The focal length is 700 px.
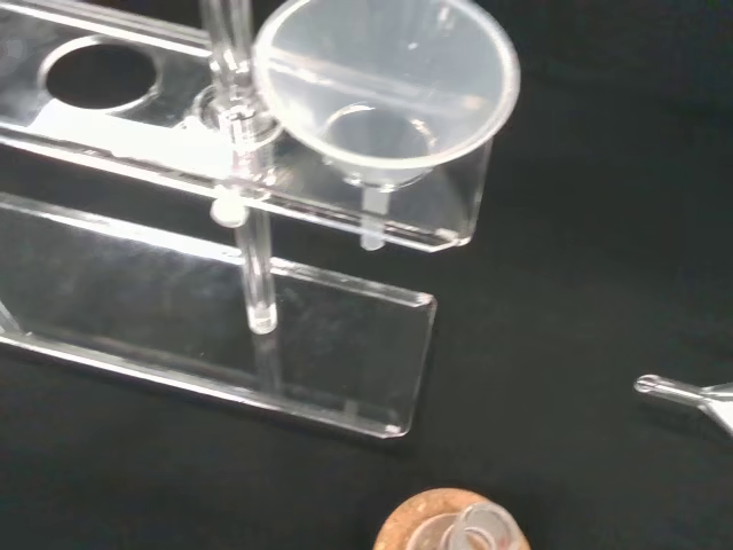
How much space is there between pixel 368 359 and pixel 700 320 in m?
0.217

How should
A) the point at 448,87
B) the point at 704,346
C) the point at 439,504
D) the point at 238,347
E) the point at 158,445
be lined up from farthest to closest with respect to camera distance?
the point at 704,346, the point at 238,347, the point at 158,445, the point at 439,504, the point at 448,87

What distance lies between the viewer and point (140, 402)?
1.293 feet

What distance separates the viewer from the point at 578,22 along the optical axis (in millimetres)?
612

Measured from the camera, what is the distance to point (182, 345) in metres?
0.413

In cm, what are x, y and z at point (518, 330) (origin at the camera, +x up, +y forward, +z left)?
(-3.4, 43.9, -9.3)

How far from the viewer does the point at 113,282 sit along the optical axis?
1.418 feet

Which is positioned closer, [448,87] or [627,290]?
[448,87]

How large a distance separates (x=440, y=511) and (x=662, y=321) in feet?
0.667

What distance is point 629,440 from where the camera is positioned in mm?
405

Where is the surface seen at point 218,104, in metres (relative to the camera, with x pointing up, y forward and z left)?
(0.068, 0.277, 0.060)

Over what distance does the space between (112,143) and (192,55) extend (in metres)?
0.055

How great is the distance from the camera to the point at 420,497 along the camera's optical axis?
1.154ft

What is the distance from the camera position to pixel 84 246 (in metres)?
0.444

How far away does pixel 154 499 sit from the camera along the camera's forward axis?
0.367 metres

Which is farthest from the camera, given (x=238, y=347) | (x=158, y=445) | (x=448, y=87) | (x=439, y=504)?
(x=238, y=347)

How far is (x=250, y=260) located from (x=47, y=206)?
0.185 metres

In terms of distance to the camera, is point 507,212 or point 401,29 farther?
point 507,212

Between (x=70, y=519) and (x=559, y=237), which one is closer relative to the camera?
(x=70, y=519)

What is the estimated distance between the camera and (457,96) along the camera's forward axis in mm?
255

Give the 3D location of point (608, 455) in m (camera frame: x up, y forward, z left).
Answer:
(-0.102, 0.399, -0.135)

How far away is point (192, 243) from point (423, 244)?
0.234 meters

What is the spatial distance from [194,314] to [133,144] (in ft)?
0.568
